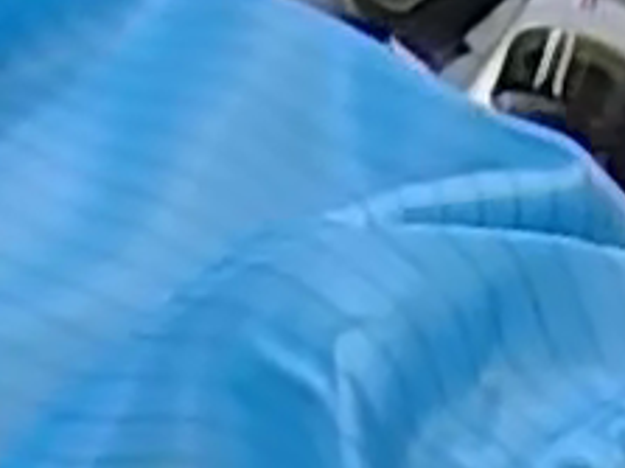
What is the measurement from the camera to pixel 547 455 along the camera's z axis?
0.768ft

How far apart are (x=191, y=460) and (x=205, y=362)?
13mm

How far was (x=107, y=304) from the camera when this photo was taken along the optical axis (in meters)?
0.268

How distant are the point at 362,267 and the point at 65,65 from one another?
3.18 inches

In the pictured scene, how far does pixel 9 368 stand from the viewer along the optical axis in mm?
267

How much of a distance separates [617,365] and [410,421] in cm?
2.9

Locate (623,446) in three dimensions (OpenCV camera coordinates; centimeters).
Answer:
(3.6, 2.5, 23.5)

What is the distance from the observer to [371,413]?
0.230 metres

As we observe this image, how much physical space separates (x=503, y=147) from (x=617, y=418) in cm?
4.5

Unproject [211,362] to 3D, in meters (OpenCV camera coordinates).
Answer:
(-0.012, 0.015, 0.243)

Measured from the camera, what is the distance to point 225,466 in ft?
0.813

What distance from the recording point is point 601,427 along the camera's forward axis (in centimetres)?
23.7

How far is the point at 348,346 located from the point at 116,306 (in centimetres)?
4.6

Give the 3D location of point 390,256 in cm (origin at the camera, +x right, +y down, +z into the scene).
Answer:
(0.9, 0.3, 23.8)

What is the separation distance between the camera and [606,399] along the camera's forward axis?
241 millimetres

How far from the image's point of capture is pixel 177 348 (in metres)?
0.245

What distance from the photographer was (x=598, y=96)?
0.301m

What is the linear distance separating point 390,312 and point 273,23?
0.249ft
